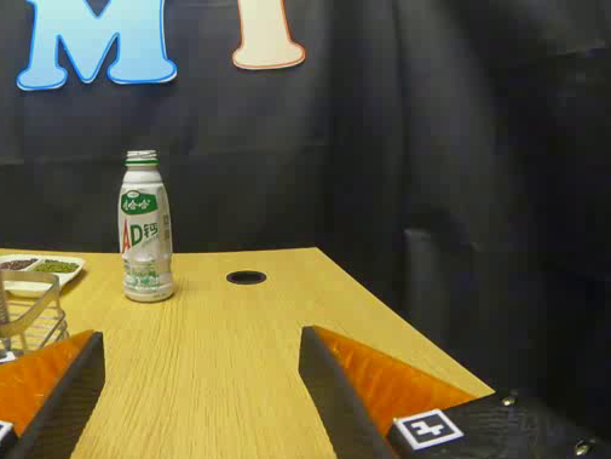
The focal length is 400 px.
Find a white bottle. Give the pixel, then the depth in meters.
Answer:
(148, 227), 0.425 meters

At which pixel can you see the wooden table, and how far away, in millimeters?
[209, 454], 166 millimeters

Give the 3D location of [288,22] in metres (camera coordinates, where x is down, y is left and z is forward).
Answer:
(-0.542, 0.015, 0.803)

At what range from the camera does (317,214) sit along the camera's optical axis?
88.2cm

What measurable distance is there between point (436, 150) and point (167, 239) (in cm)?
58.6

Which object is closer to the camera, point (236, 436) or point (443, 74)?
point (236, 436)

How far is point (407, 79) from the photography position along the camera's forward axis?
2.706ft

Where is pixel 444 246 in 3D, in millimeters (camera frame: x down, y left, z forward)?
(46, -286, 777)

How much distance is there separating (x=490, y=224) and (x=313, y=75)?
523mm

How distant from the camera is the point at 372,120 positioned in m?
0.86

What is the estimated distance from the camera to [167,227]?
0.45 metres

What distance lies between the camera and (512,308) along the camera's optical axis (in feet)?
2.02

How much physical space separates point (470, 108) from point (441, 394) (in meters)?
0.72

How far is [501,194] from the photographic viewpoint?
644 millimetres

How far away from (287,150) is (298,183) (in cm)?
8.4

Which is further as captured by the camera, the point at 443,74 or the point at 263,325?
the point at 443,74

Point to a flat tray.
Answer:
[67,276]

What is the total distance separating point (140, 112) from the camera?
739mm

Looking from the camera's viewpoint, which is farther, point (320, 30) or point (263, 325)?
point (320, 30)

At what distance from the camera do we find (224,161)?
0.81m
